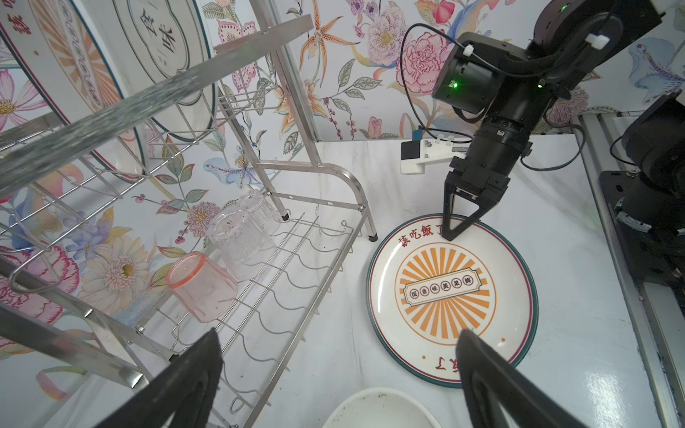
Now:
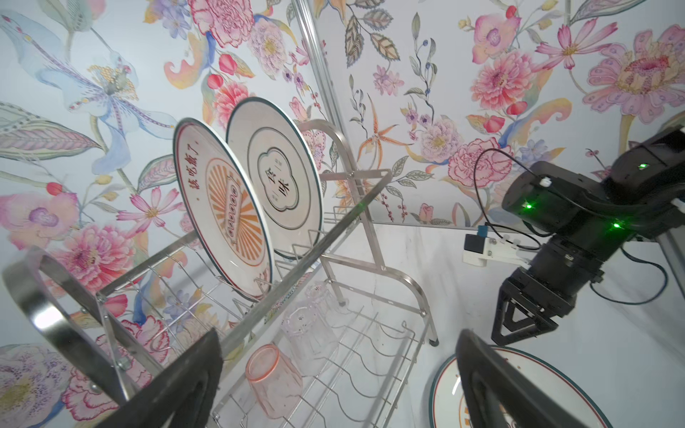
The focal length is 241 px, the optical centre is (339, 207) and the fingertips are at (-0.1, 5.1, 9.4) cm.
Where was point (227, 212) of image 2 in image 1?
[77, 63]
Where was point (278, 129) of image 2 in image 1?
out of view
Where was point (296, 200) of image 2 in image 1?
[187, 56]
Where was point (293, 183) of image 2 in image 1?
[177, 28]
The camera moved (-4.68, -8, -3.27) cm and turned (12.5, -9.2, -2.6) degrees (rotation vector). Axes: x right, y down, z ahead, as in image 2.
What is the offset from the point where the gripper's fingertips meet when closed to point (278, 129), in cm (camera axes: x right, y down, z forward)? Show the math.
Same point in image 1: out of view, so can't triangulate
Estimated depth ≈ 28.6 cm
Right of the camera ≈ -7.2 cm
Down from the camera ≈ -8.7 cm
From the fingertips = (right, down, depth) − fingertips = (-7.2, -8.7, 28.6) − (-0.1, 5.1, 9.4) = (-7.1, -13.8, 19.2) cm
Would the fingertips close on that exact spot? no
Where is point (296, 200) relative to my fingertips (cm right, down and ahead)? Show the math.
Same point in image 1: (187, 56)
Lens distortion: small, but non-square pixels can throw off triangulation
Estimated depth ≈ 31.5 cm
Right of the camera = (x − centre x) × depth / focal length = (296 − 339) × 31.5 / 241 = -5.6 cm
Down from the camera = (y − centre y) × depth / focal length = (200 − 207) × 31.5 / 241 = -0.9 cm
From the fingertips = (right, down, depth) − fingertips = (-5.6, -0.9, 31.5) − (-0.1, 5.1, 9.4) = (-5.5, -6.0, 22.1) cm
Would the fingertips close on that exact spot? no
